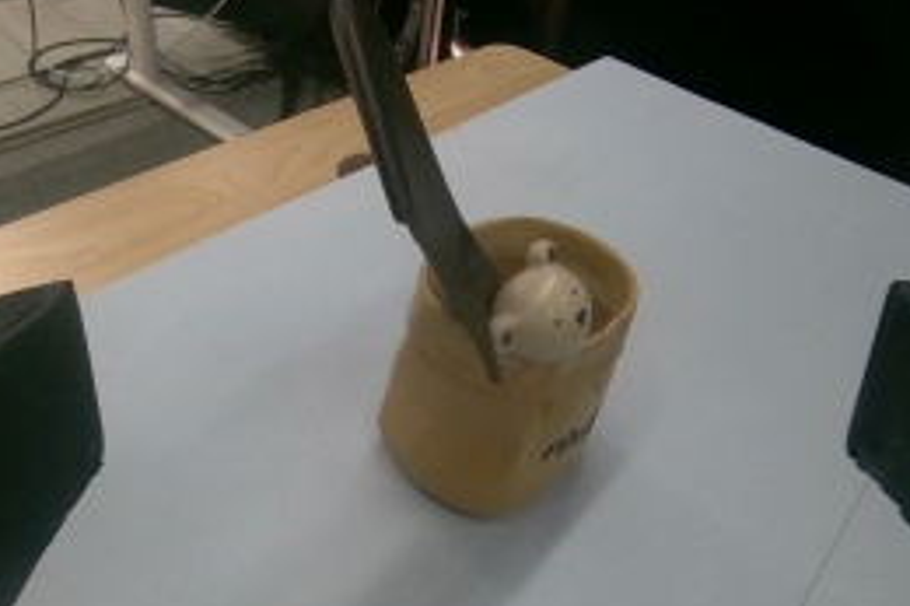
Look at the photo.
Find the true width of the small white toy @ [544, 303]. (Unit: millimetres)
26 millimetres.
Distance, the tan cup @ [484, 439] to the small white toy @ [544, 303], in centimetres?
5.9 centimetres.
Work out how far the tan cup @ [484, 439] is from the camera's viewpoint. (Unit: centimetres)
24.7 centimetres.
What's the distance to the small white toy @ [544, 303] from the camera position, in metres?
0.207 metres.
